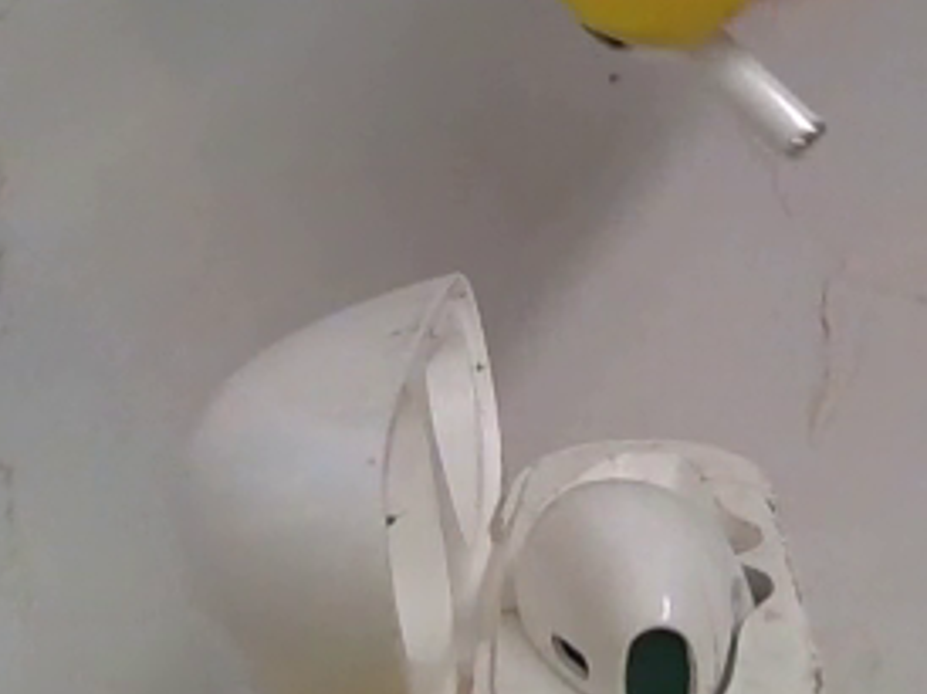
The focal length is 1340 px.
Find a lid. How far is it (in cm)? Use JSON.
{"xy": [346, 455], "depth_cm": 7.1}
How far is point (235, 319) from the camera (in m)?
0.267
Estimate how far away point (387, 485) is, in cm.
6.9
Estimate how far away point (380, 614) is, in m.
0.067
